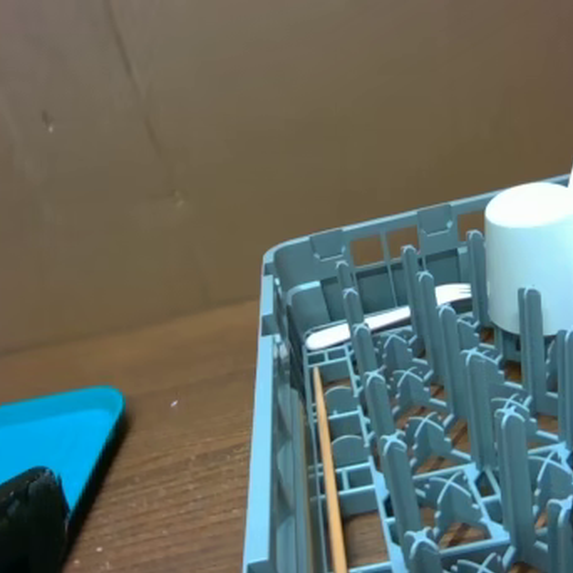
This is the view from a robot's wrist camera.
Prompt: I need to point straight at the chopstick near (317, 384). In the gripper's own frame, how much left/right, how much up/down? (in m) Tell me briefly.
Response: Go 0.003 meters left and 0.164 meters down.

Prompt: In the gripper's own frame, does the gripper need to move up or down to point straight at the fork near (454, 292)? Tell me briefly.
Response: It's down in the gripper's frame.

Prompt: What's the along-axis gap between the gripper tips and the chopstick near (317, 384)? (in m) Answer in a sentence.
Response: Along the gripper's pointing direction, the chopstick near (317, 384) lies ahead of the fingertips by 0.285 meters.

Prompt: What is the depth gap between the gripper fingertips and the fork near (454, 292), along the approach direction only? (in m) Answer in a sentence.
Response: In the gripper's forward direction, the gap from the tips to the fork near (454, 292) measures 0.374 meters.

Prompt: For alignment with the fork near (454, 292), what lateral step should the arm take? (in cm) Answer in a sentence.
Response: Compared with the fingertips, the fork near (454, 292) sits off to the side by 11.9 centimeters right.

